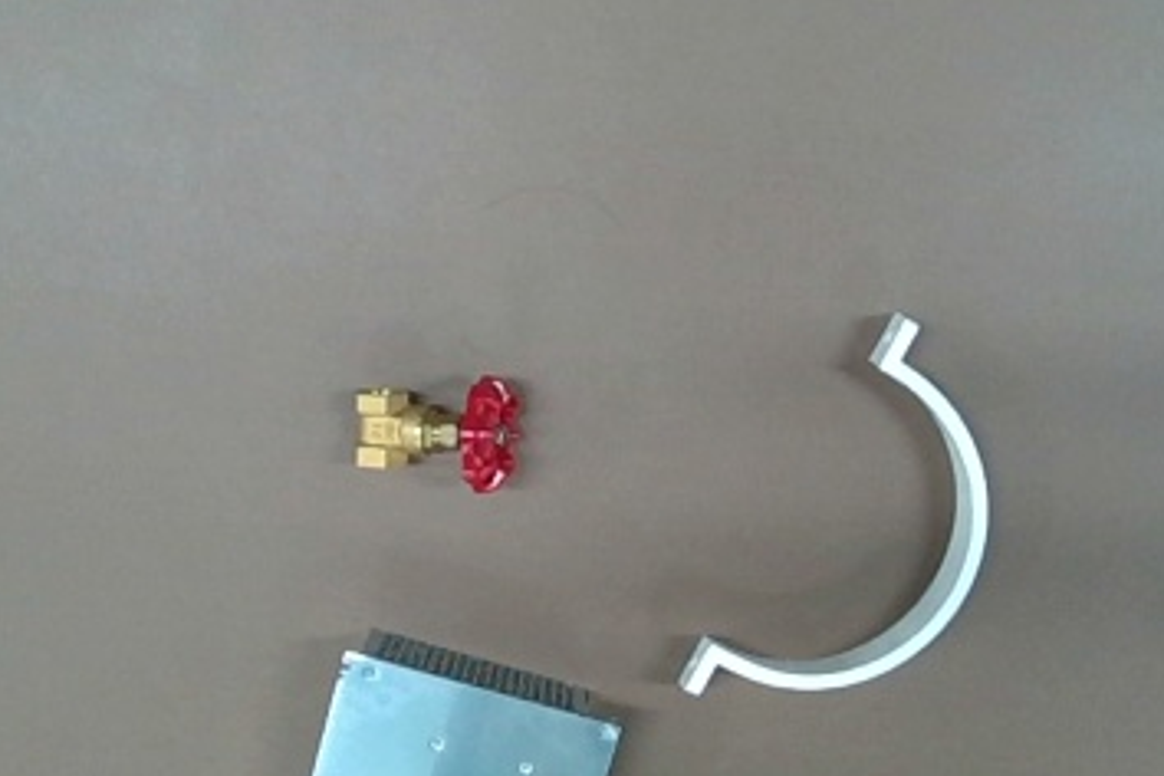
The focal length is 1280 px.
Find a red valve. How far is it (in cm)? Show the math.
Pixel: (491, 425)
Edges: (489, 376), (489, 491)
Apparent size = 491 - 376 = 115 px
Actual size ≈ 5.1 cm
Distance from the camera = focal length × actual size / apparent size = 1280 × 5.1 / 115 = 56.8 cm
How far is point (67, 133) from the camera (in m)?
0.58
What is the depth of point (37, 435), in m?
0.60
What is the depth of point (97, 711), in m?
0.62
